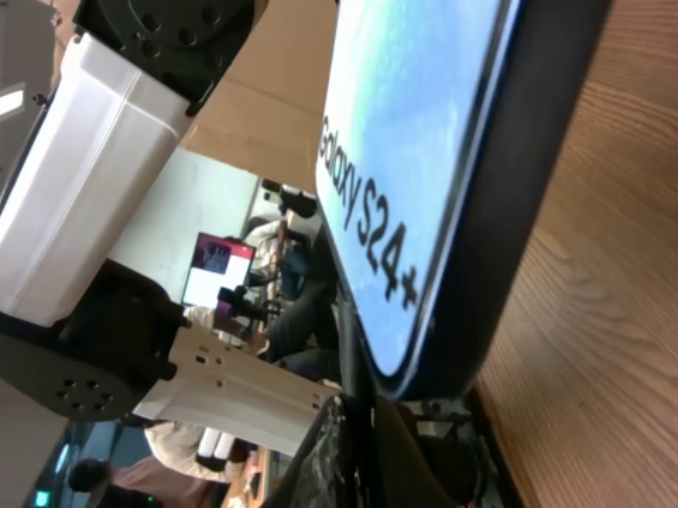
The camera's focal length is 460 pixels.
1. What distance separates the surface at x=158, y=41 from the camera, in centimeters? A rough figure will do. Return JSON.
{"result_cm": 20}
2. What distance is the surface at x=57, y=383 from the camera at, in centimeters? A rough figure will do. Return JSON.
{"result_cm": 31}
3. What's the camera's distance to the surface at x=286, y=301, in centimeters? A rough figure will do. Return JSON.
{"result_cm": 239}
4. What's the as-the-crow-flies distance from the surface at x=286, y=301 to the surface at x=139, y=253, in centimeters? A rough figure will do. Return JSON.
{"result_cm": 174}
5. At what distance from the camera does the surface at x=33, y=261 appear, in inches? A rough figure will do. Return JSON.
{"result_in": 10}
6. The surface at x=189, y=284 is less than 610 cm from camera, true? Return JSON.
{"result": true}
